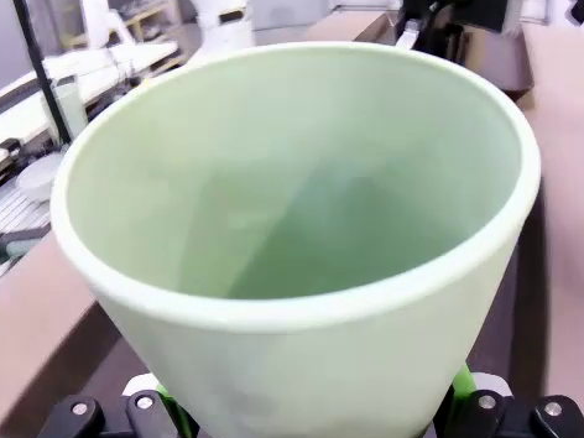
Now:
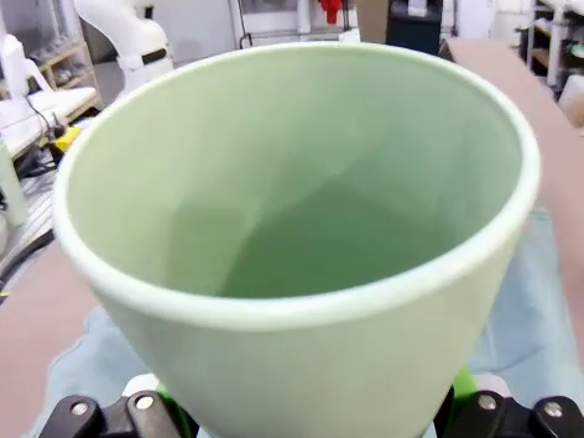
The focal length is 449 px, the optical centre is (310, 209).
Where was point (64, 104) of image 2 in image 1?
[144, 57]
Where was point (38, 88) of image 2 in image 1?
[119, 41]
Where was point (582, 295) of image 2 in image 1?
out of view
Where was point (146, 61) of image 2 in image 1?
[223, 21]
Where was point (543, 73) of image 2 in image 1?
out of view
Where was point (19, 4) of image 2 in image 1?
out of view
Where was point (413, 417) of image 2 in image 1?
on the gripper
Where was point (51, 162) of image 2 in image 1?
hidden
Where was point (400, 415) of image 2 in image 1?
on the gripper
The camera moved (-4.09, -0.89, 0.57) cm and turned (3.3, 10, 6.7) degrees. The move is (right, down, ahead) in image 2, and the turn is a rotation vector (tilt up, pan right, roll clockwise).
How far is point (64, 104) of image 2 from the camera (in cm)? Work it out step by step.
Same point in image 1: (144, 57)
Lens distortion: too large to triangulate
Depth by eye ~ 111.3 cm
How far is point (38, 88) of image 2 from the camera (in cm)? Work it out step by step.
Same point in image 1: (119, 41)
Lens distortion: too large to triangulate
Depth by eye ~ 119.2 cm
